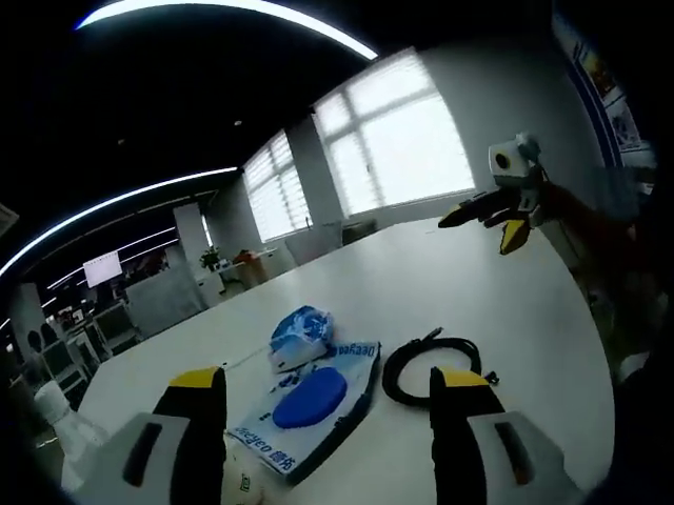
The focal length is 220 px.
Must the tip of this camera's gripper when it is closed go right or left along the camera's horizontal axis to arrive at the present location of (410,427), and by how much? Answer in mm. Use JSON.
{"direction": "right", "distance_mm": 80}

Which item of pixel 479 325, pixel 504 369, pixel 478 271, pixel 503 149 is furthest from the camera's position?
pixel 478 271

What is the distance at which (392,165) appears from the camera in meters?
2.29

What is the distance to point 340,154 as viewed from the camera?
269.4cm

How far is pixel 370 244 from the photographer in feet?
4.15

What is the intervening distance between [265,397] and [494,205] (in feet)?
1.42

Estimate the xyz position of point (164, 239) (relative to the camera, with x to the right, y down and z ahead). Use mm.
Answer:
(-4450, -740, 4657)

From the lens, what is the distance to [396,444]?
155 millimetres

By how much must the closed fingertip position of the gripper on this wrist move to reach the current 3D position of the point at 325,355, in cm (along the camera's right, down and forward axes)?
(-0.8, 8.4, 19.9)

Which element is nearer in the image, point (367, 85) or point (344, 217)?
point (367, 85)

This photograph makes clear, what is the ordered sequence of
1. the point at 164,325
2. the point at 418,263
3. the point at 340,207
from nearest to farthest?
the point at 418,263 < the point at 164,325 < the point at 340,207

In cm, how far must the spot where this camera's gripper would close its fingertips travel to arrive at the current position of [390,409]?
14.7

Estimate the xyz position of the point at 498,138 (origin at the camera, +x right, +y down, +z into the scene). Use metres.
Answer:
(1.521, -1.183, 1.353)

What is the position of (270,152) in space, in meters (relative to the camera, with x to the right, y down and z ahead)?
(-1.158, -2.134, 3.624)

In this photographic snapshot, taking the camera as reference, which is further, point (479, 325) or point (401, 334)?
point (401, 334)

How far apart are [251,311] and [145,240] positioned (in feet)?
19.14

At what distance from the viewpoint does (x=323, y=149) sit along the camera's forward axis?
2.77 metres

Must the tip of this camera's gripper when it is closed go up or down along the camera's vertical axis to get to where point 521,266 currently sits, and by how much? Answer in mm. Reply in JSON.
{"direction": "up", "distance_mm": 52}

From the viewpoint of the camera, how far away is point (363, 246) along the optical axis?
1238 mm

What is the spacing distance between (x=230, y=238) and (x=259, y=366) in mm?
6044

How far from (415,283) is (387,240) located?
72.6 cm

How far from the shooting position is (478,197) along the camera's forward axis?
27.0cm

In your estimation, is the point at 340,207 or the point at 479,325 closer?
the point at 479,325

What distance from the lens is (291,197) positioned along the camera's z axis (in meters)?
3.65

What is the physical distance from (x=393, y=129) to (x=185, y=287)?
247.5 centimetres

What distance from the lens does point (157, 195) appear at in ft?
12.31

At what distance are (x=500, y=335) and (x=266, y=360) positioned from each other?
393mm
